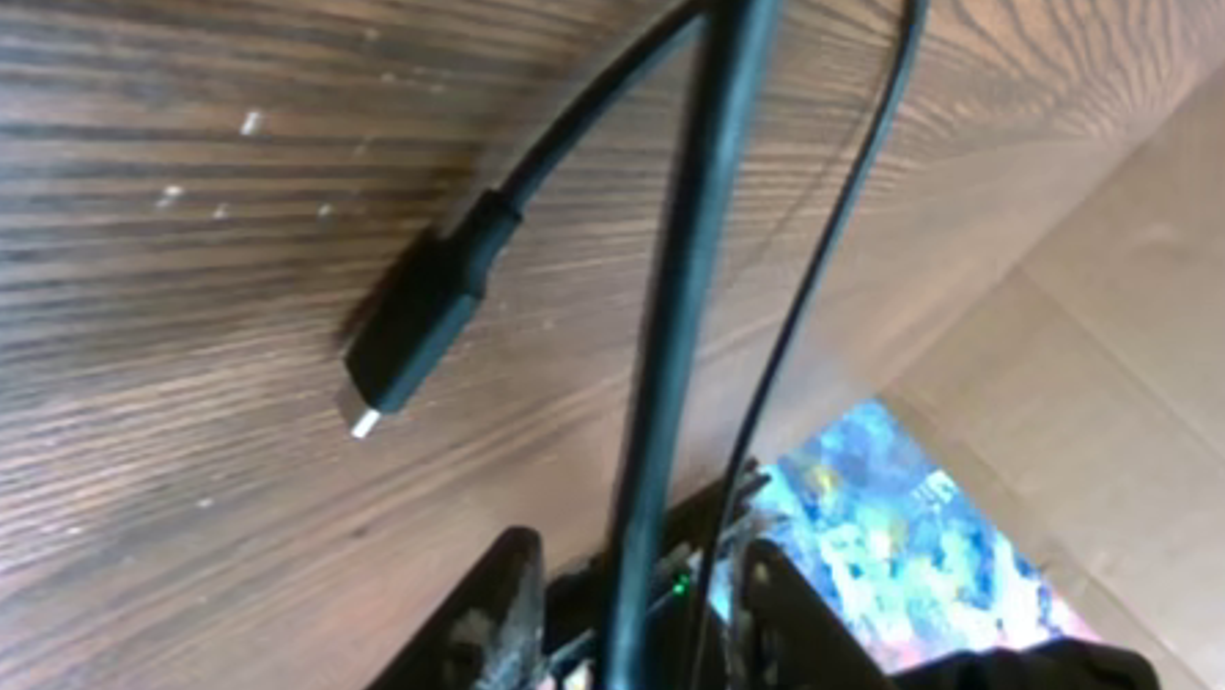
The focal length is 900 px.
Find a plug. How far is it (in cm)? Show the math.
Pixel: (429, 301)
Endpoints: (363, 399), (499, 196)
Span in pixels = √((499 - 363)² + (399 - 196)²) = 244 px
True span ≈ 3.6 cm
Distance = focal length × true span / span in pixels = 900 × 3.6 / 244 = 13.3 cm
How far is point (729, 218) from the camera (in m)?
0.205
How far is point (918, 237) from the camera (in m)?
0.392
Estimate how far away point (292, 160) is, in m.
0.096
